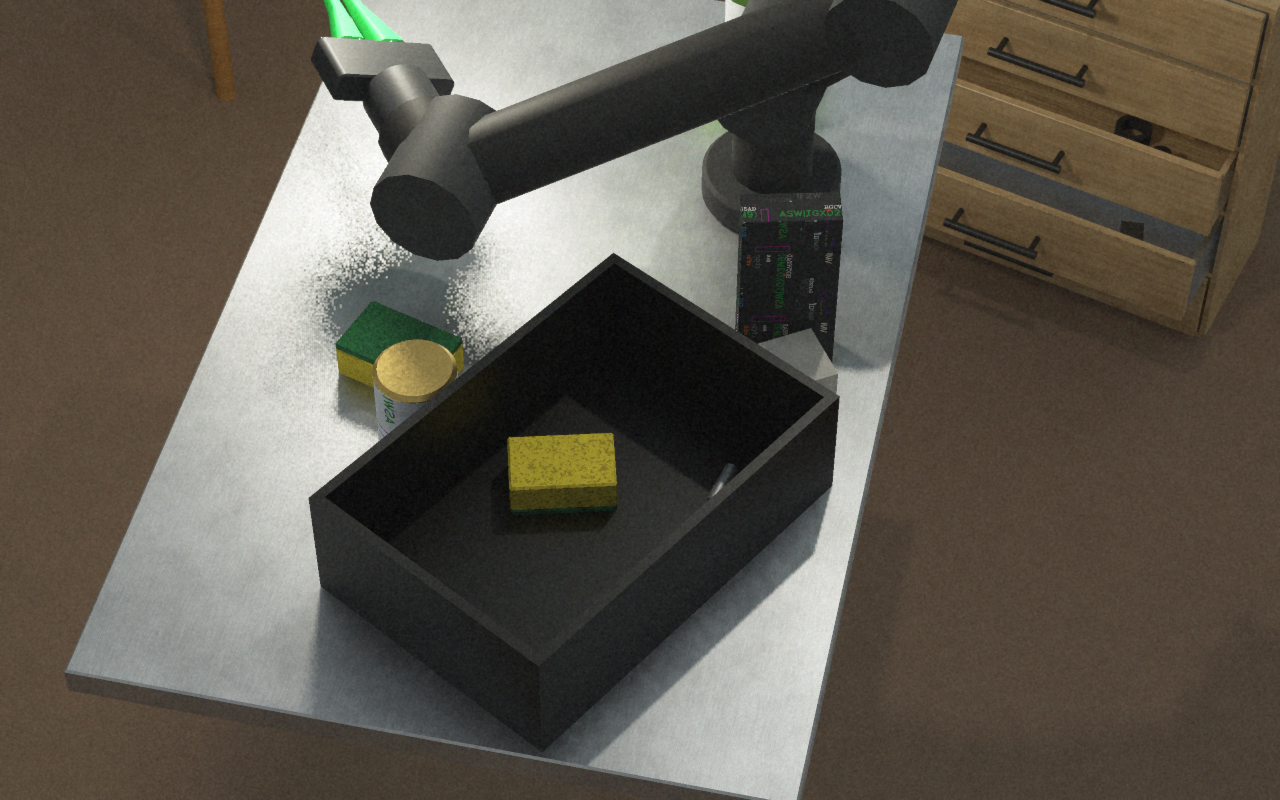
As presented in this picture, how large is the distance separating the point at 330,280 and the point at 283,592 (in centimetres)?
37.2

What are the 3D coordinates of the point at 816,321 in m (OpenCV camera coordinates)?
(0.160, -0.071, 2.549)

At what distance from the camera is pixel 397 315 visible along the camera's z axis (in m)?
2.582

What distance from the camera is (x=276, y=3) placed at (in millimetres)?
4177

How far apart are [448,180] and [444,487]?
0.271 metres

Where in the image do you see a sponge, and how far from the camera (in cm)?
[562, 474], 245.6 cm

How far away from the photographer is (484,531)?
8.075 ft

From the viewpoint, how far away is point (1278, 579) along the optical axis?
3.465m

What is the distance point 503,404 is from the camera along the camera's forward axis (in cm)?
249.0

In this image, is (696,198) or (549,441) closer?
(549,441)

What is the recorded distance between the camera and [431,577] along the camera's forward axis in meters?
2.280

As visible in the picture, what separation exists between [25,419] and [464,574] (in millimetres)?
1371

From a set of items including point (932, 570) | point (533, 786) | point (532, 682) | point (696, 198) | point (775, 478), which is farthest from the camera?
point (932, 570)

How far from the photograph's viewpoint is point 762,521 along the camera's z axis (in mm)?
2419

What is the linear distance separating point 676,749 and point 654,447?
0.324 metres

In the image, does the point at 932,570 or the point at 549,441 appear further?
the point at 932,570

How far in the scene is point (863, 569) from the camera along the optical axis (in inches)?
136.80

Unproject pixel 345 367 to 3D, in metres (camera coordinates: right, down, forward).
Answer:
(-0.269, -0.030, 2.575)
